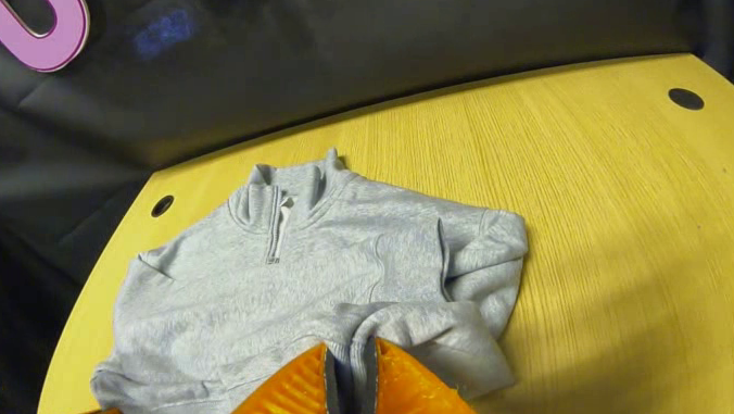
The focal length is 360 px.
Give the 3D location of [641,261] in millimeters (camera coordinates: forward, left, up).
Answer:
(219, -228, -52)

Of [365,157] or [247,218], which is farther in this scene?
[365,157]

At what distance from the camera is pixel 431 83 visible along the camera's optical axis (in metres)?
0.50

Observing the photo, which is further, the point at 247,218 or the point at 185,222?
the point at 185,222

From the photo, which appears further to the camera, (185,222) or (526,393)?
(185,222)

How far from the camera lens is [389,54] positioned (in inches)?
17.43

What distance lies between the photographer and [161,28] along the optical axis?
0.38 metres

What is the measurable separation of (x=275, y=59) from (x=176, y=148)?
29.3 centimetres

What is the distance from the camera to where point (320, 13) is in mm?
385

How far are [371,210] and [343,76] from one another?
26.2 cm

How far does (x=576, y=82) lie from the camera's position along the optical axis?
42.4cm

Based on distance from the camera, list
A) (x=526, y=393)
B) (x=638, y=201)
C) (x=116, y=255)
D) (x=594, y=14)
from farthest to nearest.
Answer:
(x=116, y=255) → (x=594, y=14) → (x=638, y=201) → (x=526, y=393)

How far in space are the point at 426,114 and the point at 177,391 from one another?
492 millimetres

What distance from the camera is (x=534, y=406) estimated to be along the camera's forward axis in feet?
0.58

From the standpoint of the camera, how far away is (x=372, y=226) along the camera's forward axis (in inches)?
12.69

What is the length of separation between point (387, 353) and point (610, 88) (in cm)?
50.3

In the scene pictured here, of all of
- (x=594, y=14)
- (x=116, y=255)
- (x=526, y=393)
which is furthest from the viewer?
(x=116, y=255)

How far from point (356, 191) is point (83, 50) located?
1.712 ft

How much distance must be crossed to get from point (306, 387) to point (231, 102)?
516 millimetres

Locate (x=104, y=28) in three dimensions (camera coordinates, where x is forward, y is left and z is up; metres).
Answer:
(0.350, 0.399, 0.309)

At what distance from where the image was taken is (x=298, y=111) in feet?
1.77

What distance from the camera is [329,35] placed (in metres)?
0.41

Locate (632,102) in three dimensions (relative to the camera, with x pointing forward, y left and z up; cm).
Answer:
(35.1, -36.4, 15.6)
